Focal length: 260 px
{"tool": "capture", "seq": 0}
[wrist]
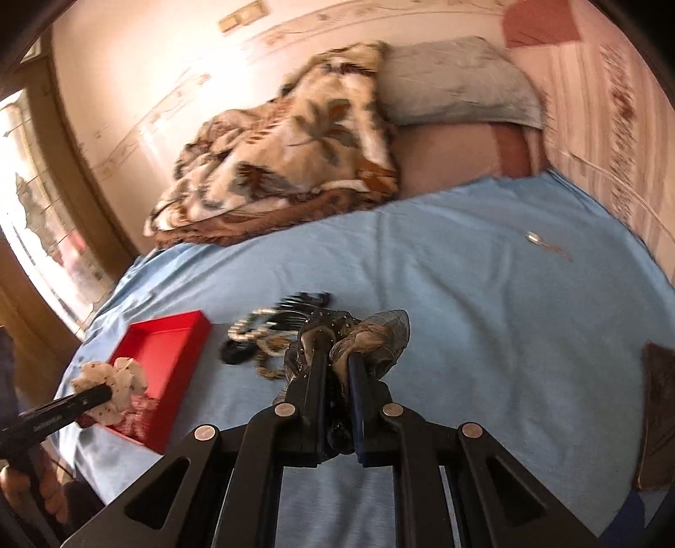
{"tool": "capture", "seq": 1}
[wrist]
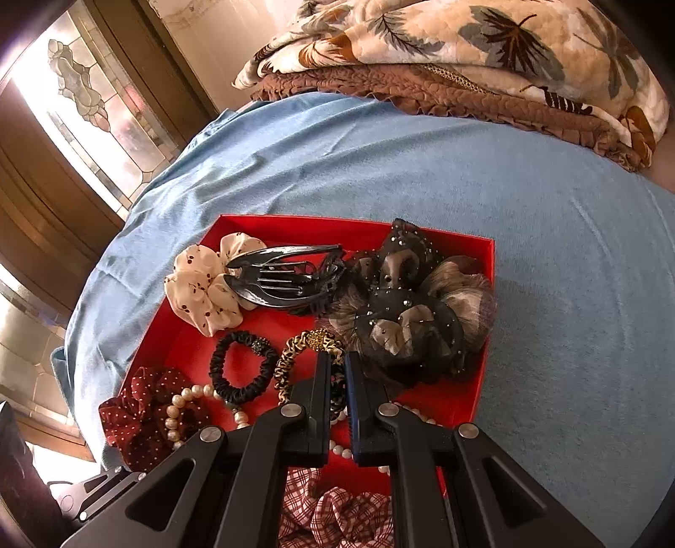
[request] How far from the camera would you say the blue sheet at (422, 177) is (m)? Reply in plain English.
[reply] Roughly 0.228 metres.
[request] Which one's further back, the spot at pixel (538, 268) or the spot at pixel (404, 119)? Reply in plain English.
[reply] The spot at pixel (404, 119).
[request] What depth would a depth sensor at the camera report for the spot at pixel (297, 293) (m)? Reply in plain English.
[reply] 0.158 metres or so.
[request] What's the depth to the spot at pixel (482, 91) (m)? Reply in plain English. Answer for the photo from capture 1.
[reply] Roughly 0.237 metres from the viewpoint.
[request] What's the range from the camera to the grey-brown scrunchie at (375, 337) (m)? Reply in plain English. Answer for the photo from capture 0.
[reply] About 0.124 metres.
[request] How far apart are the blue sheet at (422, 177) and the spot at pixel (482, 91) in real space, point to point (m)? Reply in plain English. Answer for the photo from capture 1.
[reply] 0.211 metres or so.
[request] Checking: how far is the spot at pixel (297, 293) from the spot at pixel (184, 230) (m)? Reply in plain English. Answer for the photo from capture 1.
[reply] Around 0.254 metres.
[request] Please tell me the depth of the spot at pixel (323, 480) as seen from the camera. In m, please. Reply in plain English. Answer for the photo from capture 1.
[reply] Maybe 0.120 metres.
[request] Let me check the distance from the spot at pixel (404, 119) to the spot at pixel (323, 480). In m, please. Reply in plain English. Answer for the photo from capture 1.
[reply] Close to 0.421 metres.
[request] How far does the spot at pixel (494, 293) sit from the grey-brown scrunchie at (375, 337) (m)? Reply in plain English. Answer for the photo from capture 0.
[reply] It's about 0.218 metres.
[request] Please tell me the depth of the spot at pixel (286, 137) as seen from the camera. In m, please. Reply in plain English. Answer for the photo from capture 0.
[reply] Around 0.457 metres.
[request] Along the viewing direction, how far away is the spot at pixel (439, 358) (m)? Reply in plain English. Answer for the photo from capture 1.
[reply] Roughly 0.103 metres from the viewpoint.
